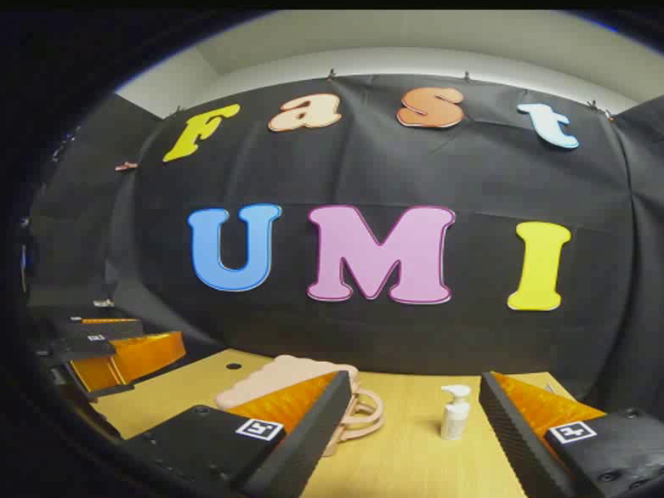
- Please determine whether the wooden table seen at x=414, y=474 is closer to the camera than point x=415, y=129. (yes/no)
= Yes.
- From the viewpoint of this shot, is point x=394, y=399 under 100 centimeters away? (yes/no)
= Yes.
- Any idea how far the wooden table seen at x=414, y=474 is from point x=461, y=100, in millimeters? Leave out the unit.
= 1085
